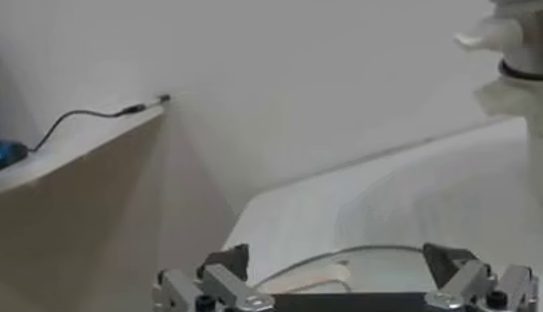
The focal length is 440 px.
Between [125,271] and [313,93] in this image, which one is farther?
[125,271]

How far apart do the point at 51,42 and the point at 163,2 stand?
23.0 cm

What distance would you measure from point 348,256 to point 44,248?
743mm

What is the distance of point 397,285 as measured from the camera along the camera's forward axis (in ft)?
1.302

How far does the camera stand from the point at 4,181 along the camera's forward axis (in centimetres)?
52.0

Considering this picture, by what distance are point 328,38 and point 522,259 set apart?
462 mm

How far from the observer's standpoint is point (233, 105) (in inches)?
30.73

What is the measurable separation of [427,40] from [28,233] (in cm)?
87.2

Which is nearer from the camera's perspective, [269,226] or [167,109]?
[269,226]

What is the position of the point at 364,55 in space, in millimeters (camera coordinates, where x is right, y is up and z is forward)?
(153, 164, 704)

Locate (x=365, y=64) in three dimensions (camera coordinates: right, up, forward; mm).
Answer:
(156, 149, 708)

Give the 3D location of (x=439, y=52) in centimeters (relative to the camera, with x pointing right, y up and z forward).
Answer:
(26.9, 16.4, 67.6)

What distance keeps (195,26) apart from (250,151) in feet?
0.770

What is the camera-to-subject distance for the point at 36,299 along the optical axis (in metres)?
1.015

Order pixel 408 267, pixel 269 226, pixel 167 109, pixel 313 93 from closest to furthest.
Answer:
1. pixel 408 267
2. pixel 269 226
3. pixel 313 93
4. pixel 167 109

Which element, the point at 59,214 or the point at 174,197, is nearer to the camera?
the point at 174,197

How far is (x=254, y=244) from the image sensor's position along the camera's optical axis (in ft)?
1.976

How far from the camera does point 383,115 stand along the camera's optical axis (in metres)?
0.728

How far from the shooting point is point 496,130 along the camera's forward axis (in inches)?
25.83

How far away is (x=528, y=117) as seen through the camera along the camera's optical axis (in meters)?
0.362

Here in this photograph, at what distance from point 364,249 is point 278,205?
0.245 m

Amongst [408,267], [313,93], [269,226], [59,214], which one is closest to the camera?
[408,267]

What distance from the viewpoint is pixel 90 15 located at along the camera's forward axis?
2.582 feet
